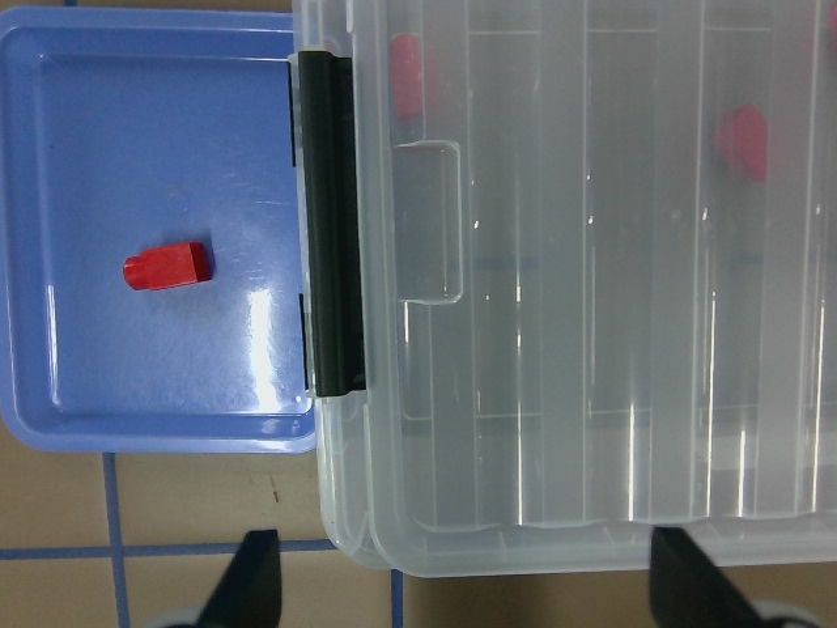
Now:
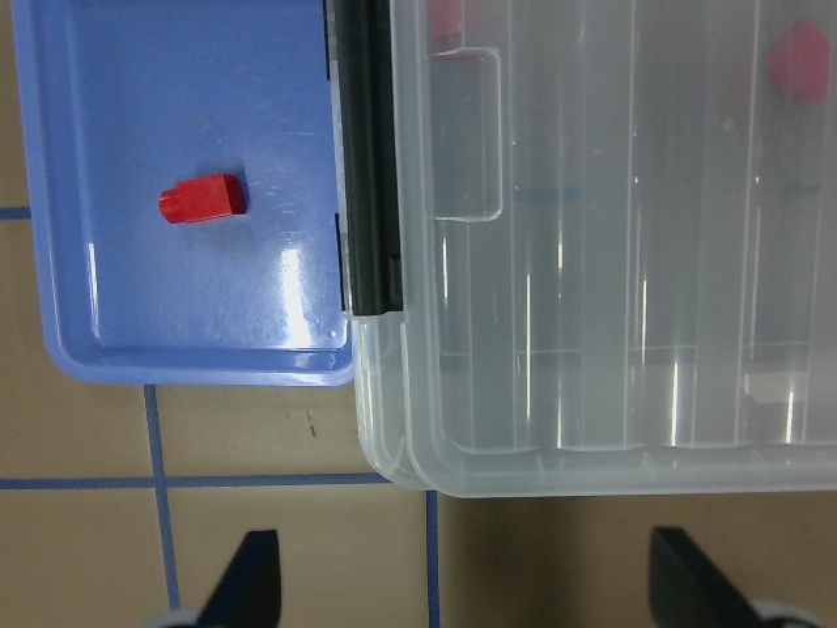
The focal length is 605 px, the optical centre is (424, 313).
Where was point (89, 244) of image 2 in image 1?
[50, 308]
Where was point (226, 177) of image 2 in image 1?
[193, 245]
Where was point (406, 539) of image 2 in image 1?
[370, 607]
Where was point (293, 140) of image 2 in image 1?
[260, 209]
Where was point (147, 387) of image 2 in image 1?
[106, 455]
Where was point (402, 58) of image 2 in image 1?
[365, 148]
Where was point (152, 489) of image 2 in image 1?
[108, 559]
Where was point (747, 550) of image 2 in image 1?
hidden
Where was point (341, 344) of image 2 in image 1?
[306, 410]
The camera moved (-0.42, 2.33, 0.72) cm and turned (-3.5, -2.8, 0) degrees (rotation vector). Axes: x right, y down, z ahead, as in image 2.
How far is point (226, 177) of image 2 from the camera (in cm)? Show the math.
In image 1: (193, 245)
Lens distortion: small
Corrected for the turn = (193, 245) rotated by (3.5, 2.8, 0) degrees = (224, 209)
Parallax in y = 209 - 177 = 32 px
Pixels from centre = 209 - 313 = -104 px
Depth = (focal length * move down - pixels from centre * move ahead) / parallax = (605 * 2.33 - (-104) * 0.72) / 32 = (1409.65 - (-74.88)) / 32 = 1484.53 / 32 = 46.4 cm
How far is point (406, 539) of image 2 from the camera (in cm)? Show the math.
In image 1: (370, 607)
Lens distortion: small
Corrected for the turn = (370, 607) rotated by (3.5, 2.8, 0) degrees = (401, 562)
Parallax in y = 562 - 539 = 23 px
Pixels from centre = 562 - 313 = 249 px
Depth = (focal length * move down - pixels from centre * move ahead) / parallax = (605 * 2.33 - 249 * 0.72) / 23 = (1409.65 - 179.28) / 23 = 1230.37 / 23 = 53.5 cm
